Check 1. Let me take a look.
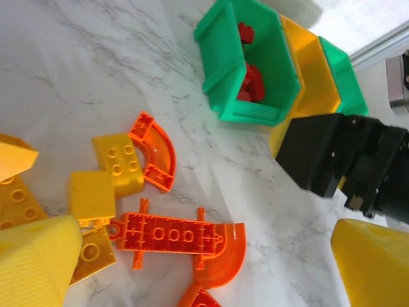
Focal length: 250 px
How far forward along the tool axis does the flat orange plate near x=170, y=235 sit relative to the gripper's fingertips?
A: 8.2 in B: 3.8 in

B

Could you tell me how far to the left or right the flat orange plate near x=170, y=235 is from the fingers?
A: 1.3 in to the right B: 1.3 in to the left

B

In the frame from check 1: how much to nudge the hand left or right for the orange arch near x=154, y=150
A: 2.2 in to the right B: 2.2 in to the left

B

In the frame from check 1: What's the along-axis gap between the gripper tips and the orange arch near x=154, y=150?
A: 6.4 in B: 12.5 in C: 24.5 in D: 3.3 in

A

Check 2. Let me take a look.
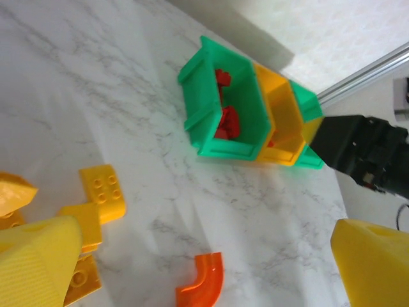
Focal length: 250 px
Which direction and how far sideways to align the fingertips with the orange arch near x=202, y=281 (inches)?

0.2 in to the left

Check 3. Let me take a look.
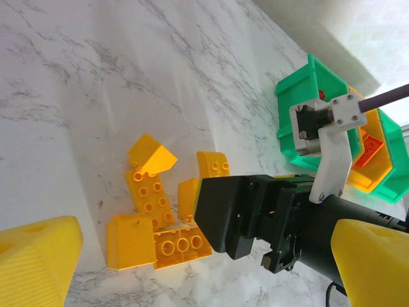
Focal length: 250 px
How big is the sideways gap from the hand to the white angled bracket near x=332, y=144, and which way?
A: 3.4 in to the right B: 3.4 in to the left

A

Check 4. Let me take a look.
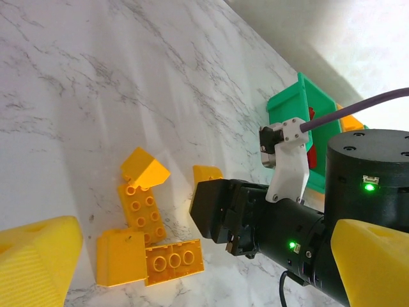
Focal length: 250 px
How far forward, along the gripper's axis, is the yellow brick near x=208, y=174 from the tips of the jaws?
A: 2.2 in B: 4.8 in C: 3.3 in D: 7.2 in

D

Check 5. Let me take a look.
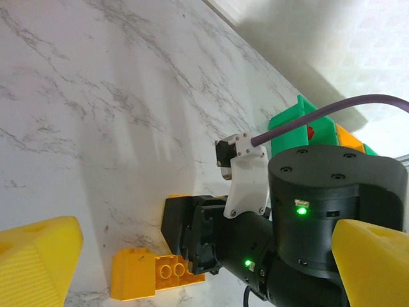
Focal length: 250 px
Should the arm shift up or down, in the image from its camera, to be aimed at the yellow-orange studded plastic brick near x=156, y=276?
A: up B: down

B

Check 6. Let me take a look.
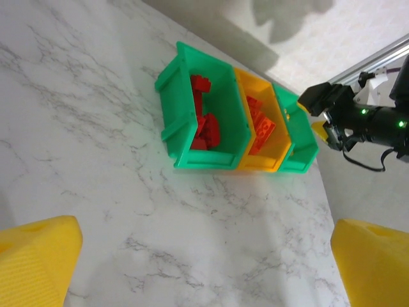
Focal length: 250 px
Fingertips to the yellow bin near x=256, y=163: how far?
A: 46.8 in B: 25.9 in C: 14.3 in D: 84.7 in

C

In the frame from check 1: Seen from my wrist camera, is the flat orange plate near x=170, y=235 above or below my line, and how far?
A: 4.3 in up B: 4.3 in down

B

